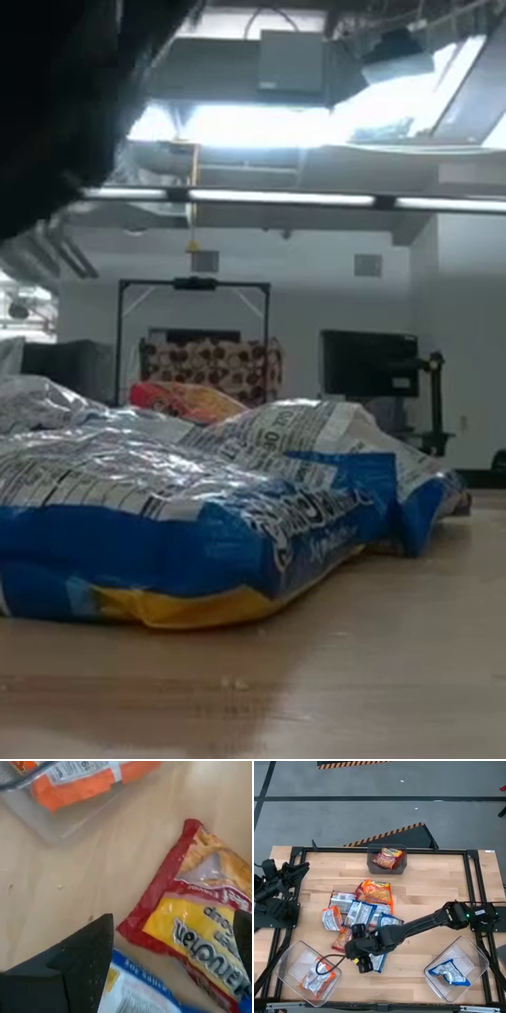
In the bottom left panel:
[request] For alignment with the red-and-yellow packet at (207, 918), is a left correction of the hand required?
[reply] No.
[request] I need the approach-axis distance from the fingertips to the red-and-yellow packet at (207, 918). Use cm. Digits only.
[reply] 4.5
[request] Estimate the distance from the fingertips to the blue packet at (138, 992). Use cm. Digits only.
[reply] 6.7
